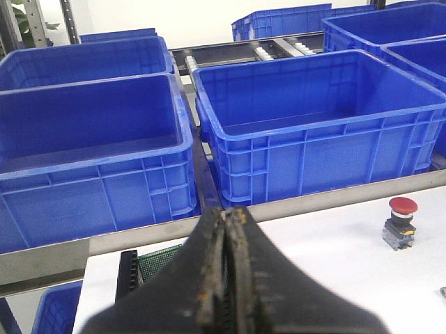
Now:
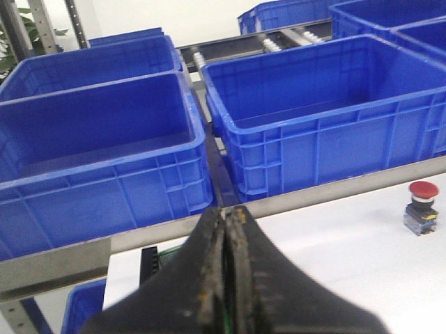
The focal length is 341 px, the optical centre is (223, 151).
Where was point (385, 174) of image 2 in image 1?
[367, 188]
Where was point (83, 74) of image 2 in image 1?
[72, 70]
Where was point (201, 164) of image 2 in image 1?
[187, 168]
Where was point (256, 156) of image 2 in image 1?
[243, 163]
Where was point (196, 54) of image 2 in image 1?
[188, 57]
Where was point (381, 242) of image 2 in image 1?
[360, 255]
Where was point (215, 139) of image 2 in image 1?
[202, 144]
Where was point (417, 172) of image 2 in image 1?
[397, 188]
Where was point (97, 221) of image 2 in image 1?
[77, 221]
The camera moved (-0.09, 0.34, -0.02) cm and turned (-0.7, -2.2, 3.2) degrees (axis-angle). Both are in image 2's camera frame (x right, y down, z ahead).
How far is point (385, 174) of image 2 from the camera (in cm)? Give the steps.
Same point in image 1: (367, 188)
Lens distortion: small
Without the rotation = (367, 188) rotated by (0.7, 2.2, -3.2) degrees = (384, 176)
Parallax in y = 176 - 174 = 2 px, too small to triangulate
Depth by eye ~ 63.1 cm
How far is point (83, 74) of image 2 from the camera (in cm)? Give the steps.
Same point in image 1: (72, 70)
Lens distortion: small
Without the rotation = (72, 70) rotated by (0.7, 2.2, -3.2) degrees = (83, 75)
Parallax in y = 75 - 74 = 1 px, too small to triangulate
Depth by eye ~ 102.4 cm
